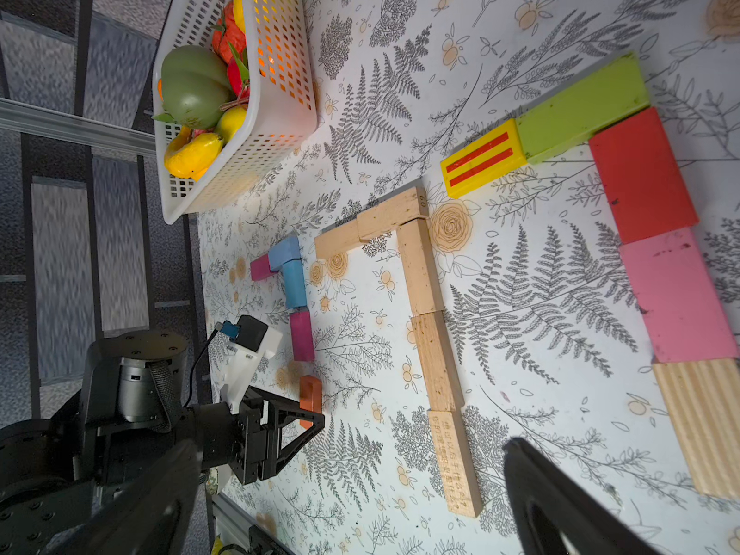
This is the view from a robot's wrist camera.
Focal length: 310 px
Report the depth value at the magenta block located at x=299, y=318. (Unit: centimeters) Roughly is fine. 41 cm
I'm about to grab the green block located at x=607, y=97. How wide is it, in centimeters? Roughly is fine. 3 cm
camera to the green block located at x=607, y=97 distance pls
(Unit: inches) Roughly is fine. 7 in
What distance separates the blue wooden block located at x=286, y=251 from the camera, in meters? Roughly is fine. 0.42 m
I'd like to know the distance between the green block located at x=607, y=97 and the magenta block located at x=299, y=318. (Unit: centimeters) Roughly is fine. 35 cm
